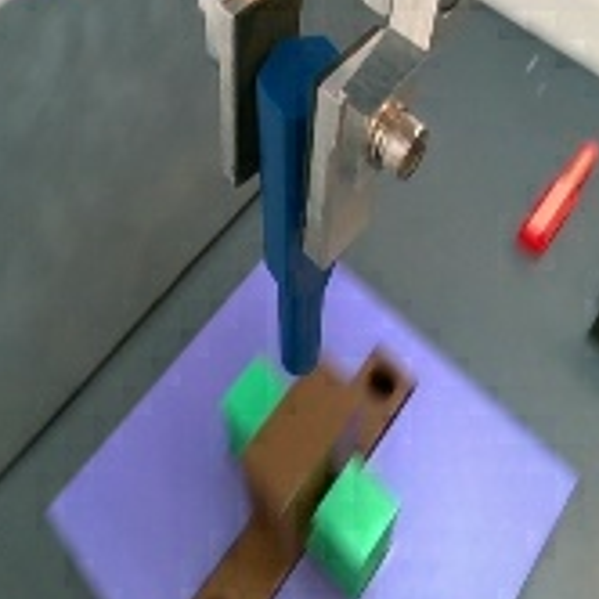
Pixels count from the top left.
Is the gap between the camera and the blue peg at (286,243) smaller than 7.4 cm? no
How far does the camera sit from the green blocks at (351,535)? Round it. 28 cm
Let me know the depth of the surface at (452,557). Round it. 33 cm
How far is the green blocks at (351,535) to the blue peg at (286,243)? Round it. 16 cm
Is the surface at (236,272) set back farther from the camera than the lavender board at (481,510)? yes
